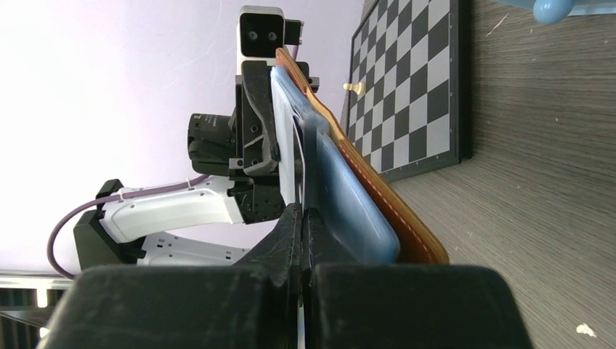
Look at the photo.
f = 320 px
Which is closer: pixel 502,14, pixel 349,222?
pixel 349,222
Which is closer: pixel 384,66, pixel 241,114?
pixel 241,114
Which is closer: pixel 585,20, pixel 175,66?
pixel 585,20
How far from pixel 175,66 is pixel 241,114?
approximately 50.4 centimetres
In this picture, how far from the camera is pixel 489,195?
approximately 26.1 centimetres
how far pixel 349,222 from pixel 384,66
approximately 39.1 centimetres
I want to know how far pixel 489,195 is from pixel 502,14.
approximately 15.8 centimetres
